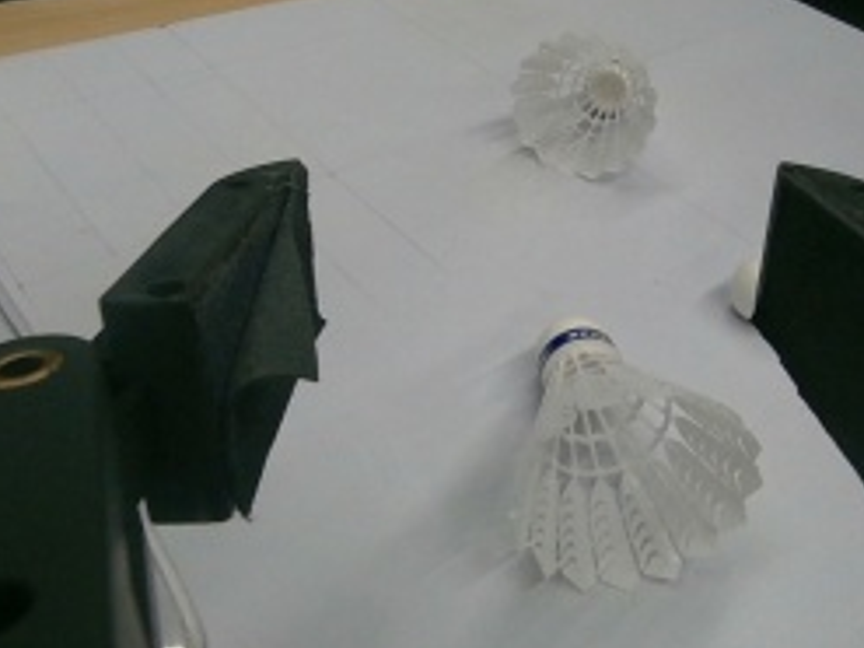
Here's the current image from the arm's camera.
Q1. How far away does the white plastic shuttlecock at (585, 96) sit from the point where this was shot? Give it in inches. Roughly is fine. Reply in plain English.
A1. The range from the camera to the white plastic shuttlecock at (585, 96) is 13 in.

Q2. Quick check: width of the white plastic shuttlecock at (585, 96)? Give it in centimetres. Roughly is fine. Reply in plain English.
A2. The real-world width of the white plastic shuttlecock at (585, 96) is close to 6 cm.

